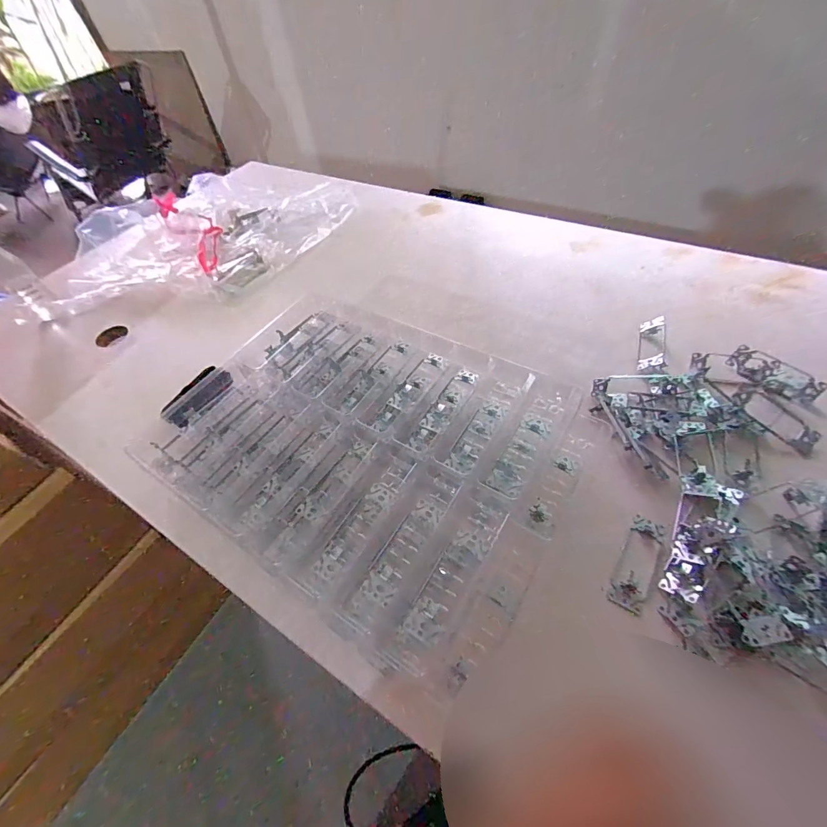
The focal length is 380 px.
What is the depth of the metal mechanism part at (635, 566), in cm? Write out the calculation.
Edge pixels: (655, 523), (623, 609)
Real span ≈ 9.8 cm
Span in the image = sqrt((655 - 623)^2 + (609 - 523)^2) = 92 px
Depth = focal length * real span / span in the image = 380 * 9.8 / 92 = 40.5 cm
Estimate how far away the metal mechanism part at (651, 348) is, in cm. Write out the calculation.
Edge pixels: (652, 318), (652, 372)
Real span ≈ 8.2 cm
Span in the image = 372 - 318 = 54 px
Depth = focal length * real span / span in the image = 380 * 8.2 / 54 = 57.7 cm
